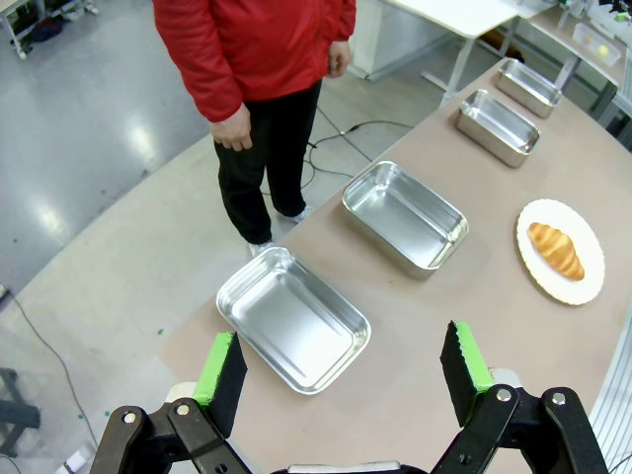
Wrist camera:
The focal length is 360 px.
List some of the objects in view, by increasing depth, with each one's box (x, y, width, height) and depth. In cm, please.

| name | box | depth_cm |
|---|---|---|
| silver metal tray | [216, 247, 155, 148] | 48.5 |
| croissant | [528, 222, 57, 59] | 53.0 |
| silver metal tray | [343, 161, 125, 116] | 58.9 |
| white plate | [516, 199, 88, 106] | 60.4 |
| silver metal tray | [456, 90, 84, 78] | 71.8 |
| silver metal tray | [497, 59, 65, 59] | 81.8 |
| white table | [529, 7, 97, 81] | 119.4 |

